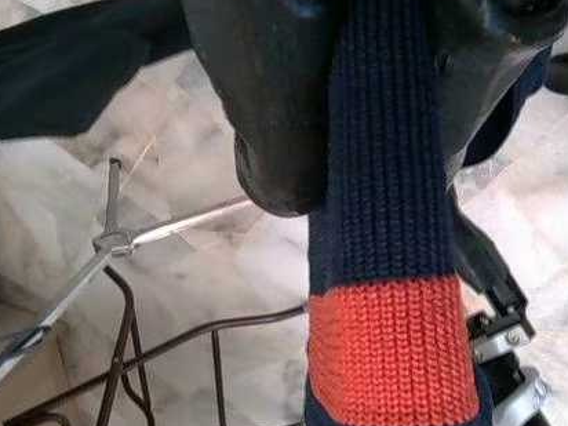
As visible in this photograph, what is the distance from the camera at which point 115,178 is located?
1172 millimetres

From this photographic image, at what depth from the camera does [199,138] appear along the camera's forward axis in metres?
1.136

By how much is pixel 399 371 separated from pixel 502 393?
276mm

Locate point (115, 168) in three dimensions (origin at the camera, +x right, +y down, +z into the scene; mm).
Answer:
(-356, -94, 1194)

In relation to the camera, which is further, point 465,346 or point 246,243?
point 246,243

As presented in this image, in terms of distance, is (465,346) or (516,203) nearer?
(465,346)

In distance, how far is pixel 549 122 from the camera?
85.8cm

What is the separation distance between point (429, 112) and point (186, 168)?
1.151 metres

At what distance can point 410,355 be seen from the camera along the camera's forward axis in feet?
0.187

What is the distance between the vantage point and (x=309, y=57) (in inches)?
2.44

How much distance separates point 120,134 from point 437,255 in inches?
47.55

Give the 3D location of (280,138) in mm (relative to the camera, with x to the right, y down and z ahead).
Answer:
(0, -9, 69)

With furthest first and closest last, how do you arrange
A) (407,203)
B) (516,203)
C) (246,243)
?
(246,243) → (516,203) → (407,203)

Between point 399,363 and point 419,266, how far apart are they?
0.40 inches

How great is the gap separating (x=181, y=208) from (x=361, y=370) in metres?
1.209

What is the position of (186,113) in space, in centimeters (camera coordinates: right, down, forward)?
(-19.3, -19.8, 111.6)

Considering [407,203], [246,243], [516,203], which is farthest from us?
[246,243]

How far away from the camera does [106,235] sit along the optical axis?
1.030 metres

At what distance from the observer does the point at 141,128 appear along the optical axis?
1169 mm

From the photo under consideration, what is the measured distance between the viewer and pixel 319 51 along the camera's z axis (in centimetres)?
6.2

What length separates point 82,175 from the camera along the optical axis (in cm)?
130.0

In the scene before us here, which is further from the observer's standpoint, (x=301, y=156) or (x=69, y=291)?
(x=69, y=291)

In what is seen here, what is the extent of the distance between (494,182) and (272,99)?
3.123 ft
